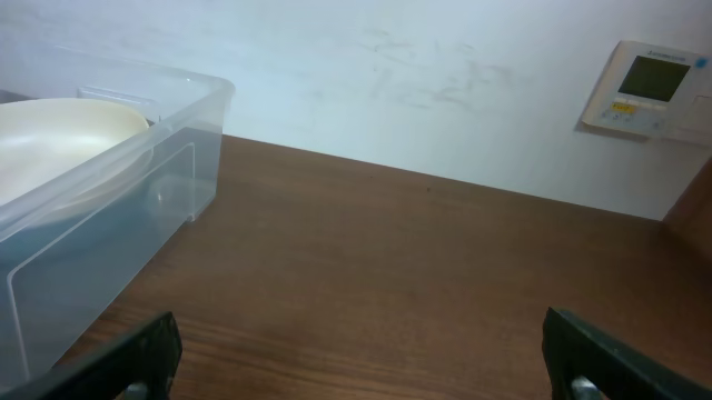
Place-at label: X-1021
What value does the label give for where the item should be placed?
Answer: The label says the item should be placed at X-1021.
So how far away from us is the small control panel located at (652, 90) in this picture in centimetres?
Answer: 55.1
Which is nearer in depth, the point at (39, 80) or the point at (224, 140)?
Answer: point at (39, 80)
Give an estimate of the distance between the small control panel located at (652, 90) and the point at (200, 175). Answer in centimetres.
Answer: 66.0
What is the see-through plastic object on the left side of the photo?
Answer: A clear plastic bin
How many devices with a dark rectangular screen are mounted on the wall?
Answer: Just one
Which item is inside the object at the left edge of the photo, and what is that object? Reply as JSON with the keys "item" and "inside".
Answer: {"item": "white dish", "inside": "clear plastic bin"}
